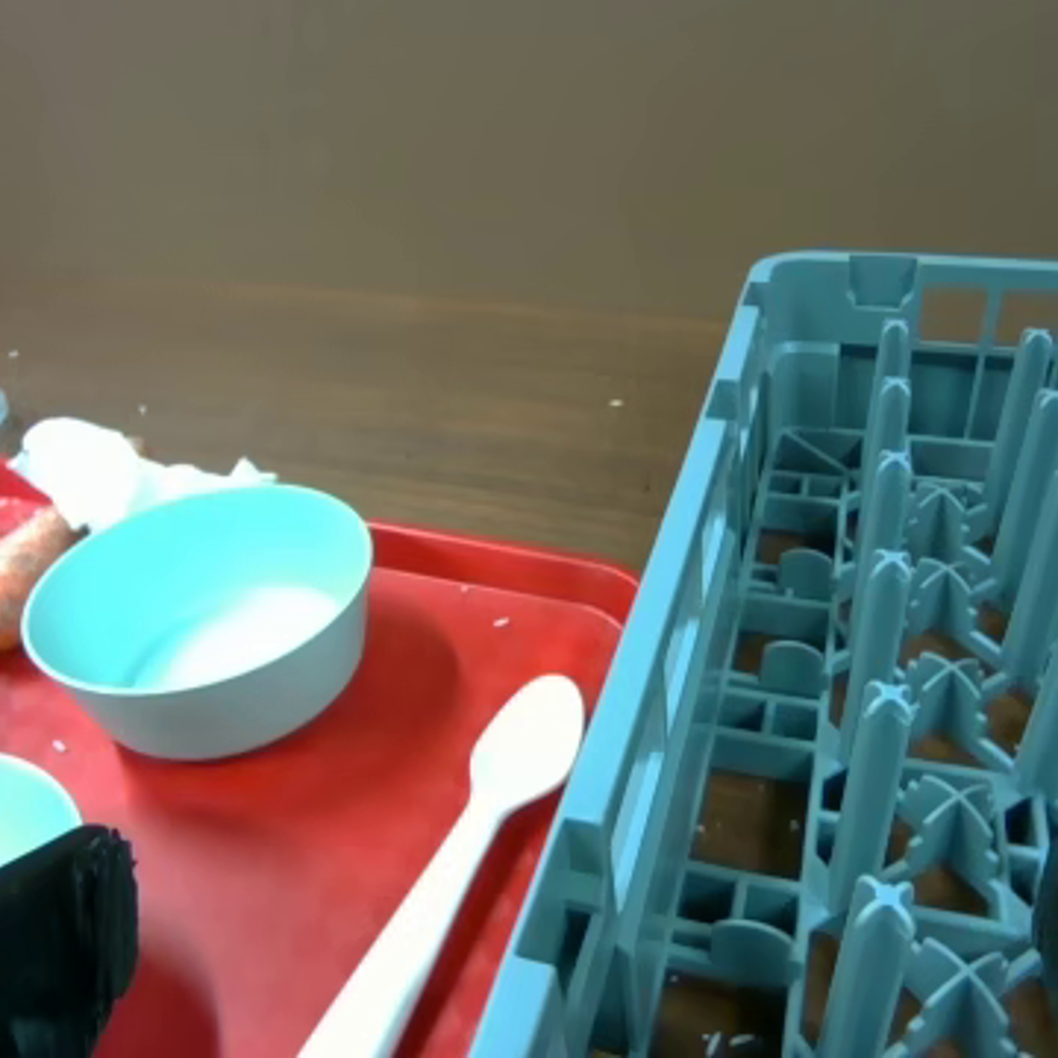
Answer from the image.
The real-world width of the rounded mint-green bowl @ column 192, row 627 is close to 10.9 centimetres.
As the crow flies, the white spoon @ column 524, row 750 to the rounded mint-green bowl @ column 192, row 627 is 15.7 centimetres.
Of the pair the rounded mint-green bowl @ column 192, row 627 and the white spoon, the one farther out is the rounded mint-green bowl.
